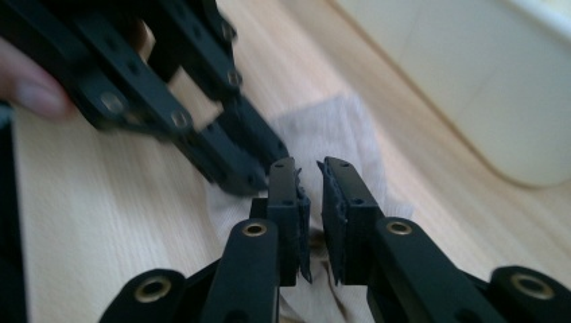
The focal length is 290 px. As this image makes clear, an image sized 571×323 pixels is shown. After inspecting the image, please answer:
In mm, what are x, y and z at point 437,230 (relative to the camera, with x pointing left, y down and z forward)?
(-77, 35, 148)

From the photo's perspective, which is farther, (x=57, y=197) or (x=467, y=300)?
(x=57, y=197)

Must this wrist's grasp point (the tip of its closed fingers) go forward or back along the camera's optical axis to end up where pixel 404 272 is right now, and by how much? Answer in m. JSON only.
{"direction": "back", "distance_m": 0.061}

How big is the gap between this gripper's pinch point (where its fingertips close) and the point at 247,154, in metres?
0.034

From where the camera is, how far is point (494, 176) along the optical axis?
16.7 cm

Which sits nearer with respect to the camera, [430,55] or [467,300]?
[467,300]

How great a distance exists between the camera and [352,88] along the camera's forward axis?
0.201m

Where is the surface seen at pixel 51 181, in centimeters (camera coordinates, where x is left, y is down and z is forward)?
(12.4, 1.0, 15.4)

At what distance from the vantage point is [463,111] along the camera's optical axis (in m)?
0.169

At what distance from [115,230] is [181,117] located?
0.235ft

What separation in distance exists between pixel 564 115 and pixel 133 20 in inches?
7.46

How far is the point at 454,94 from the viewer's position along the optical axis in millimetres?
171

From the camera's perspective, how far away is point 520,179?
0.157 m

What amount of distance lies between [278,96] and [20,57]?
129 mm

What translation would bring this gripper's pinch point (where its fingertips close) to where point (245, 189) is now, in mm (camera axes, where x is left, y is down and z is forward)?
(26, 5, 12)

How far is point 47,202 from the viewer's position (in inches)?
5.81

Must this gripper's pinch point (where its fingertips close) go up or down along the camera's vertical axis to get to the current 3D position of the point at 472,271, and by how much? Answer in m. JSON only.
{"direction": "down", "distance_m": 0.046}

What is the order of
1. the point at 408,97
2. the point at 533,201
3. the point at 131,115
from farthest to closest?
the point at 408,97 > the point at 533,201 > the point at 131,115

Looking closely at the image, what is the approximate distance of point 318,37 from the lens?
0.755 ft

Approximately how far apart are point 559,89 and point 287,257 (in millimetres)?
135

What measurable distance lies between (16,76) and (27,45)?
0.034 feet

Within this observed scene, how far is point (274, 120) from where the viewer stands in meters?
0.177

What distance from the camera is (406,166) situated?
168mm

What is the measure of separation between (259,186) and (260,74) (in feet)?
0.350

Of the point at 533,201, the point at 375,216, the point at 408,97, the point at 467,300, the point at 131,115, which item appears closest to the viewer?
the point at 467,300

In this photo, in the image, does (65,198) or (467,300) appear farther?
(65,198)

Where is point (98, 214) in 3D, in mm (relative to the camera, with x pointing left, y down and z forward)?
(93, 27, 145)
